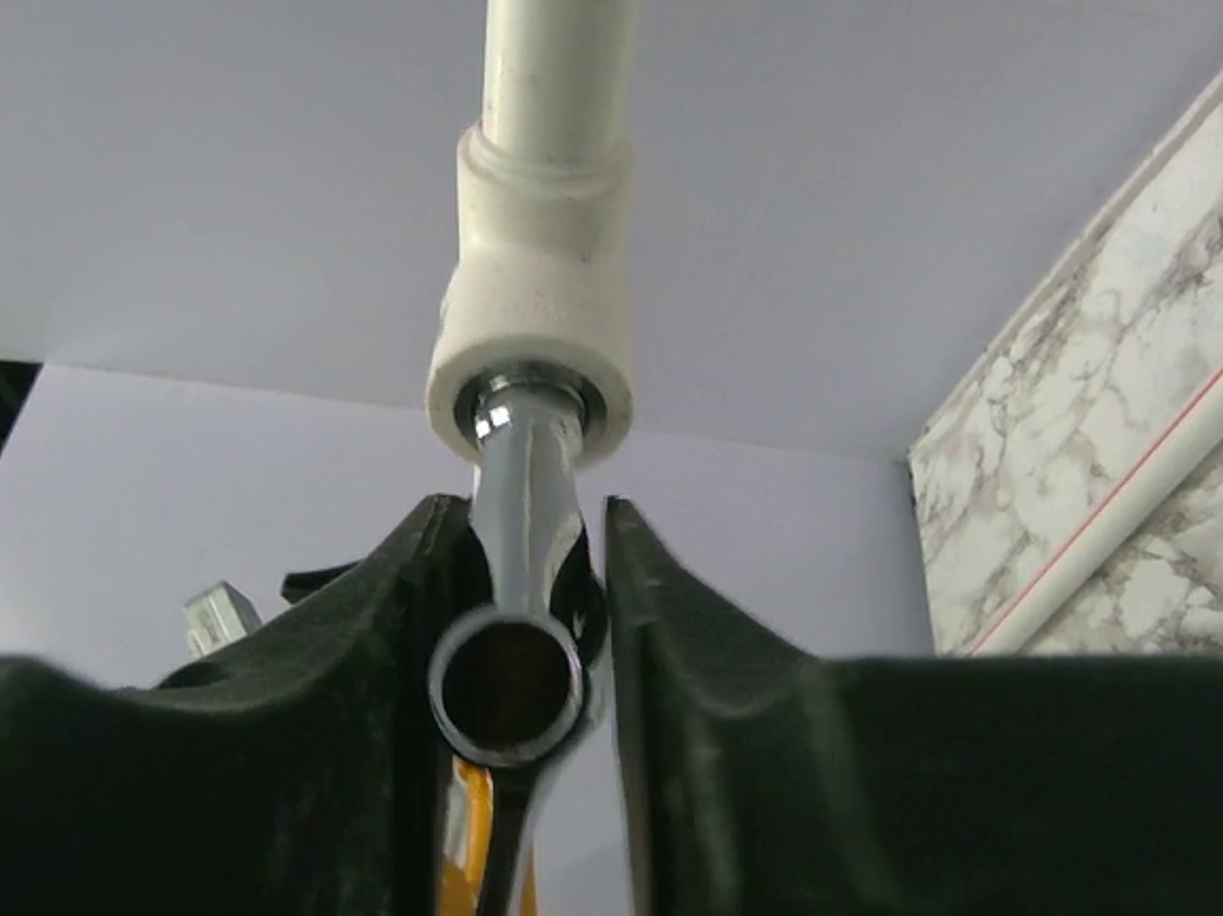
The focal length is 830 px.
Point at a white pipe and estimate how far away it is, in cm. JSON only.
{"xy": [544, 163], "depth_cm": 14.2}
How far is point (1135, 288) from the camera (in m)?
0.536
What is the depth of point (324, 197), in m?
0.633
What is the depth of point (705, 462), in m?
0.885
